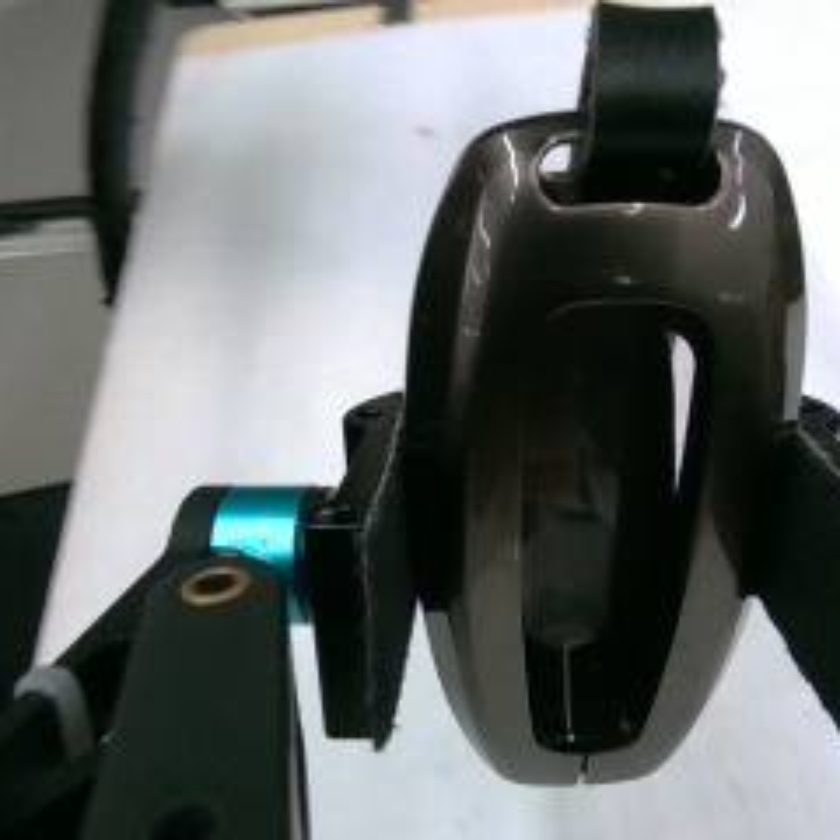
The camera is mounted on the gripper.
the glossy dark buckle at pixel (582, 512) physical width (inches): 1.6
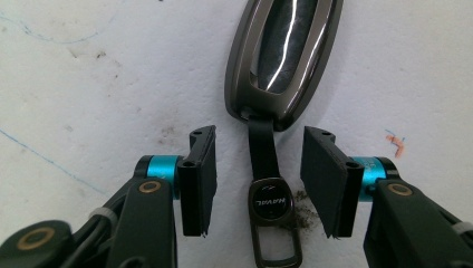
the black strap at pixel (264, 166) physical width (inches): 0.4
